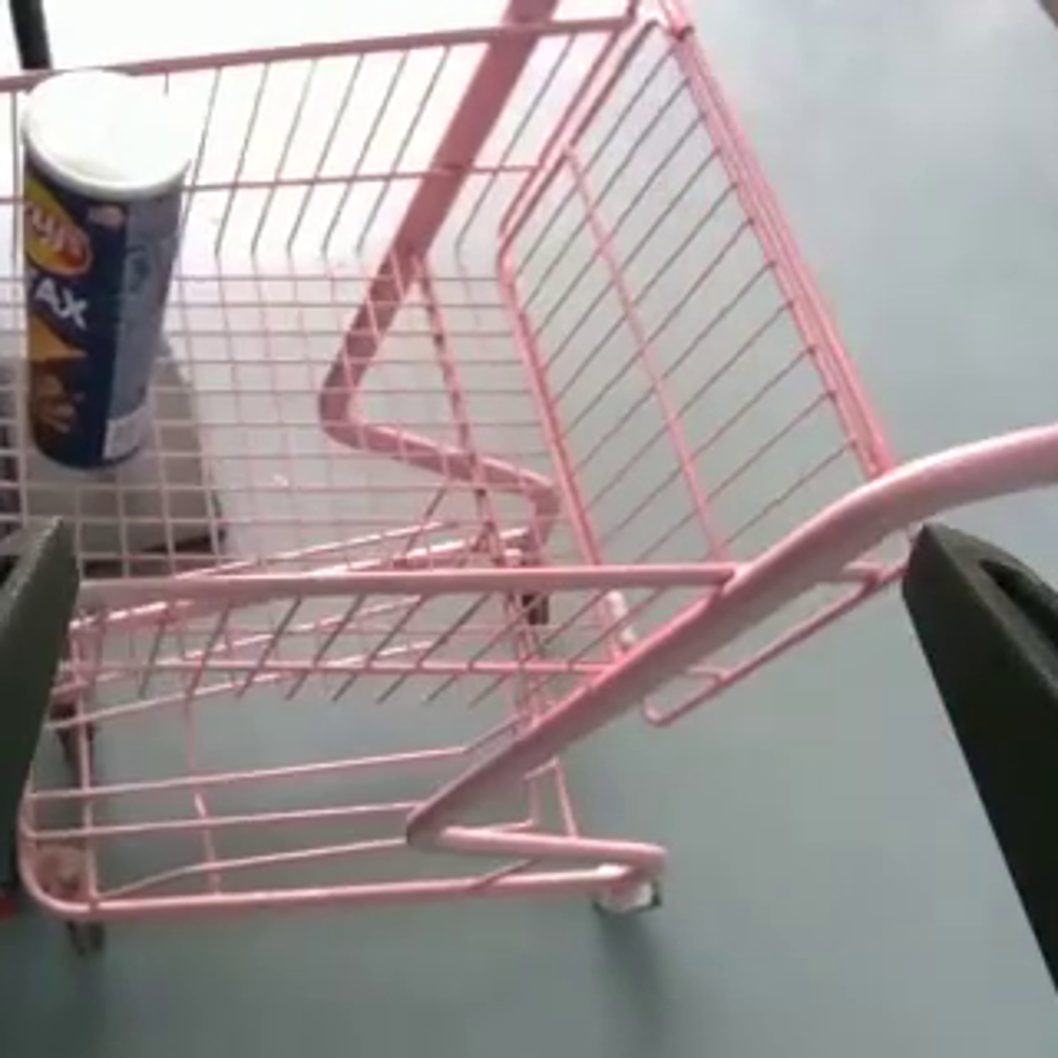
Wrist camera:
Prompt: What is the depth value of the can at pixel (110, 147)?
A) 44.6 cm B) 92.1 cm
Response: A

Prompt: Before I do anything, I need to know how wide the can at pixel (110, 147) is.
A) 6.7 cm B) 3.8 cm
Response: A

